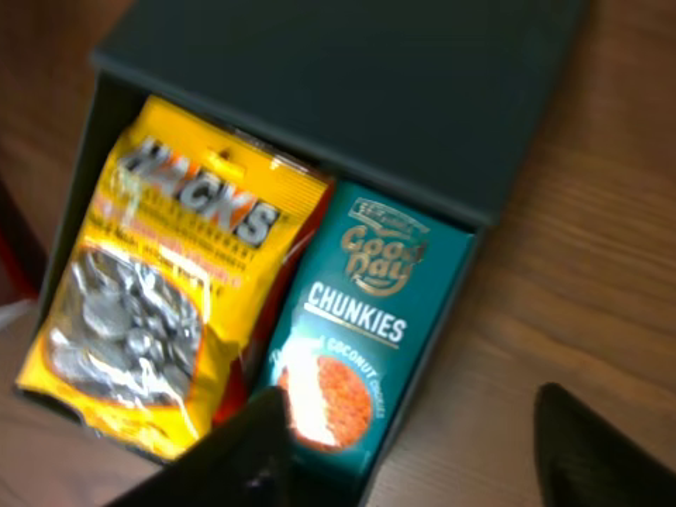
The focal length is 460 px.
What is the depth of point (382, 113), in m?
0.201
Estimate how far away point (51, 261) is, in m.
0.227
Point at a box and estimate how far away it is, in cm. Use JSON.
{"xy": [396, 89], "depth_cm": 20.5}
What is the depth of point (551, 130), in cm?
25.6
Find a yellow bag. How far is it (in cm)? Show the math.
Position in the image: (204, 203)
Edges: (93, 427), (235, 136)
Span in pixels = sqrt((235 - 93)**2 + (427 - 136)**2) = 324 px
Real span ~ 16.8 cm
Depth = focal length * real span / span in pixels = 460 * 16.8 / 324 = 23.9 cm
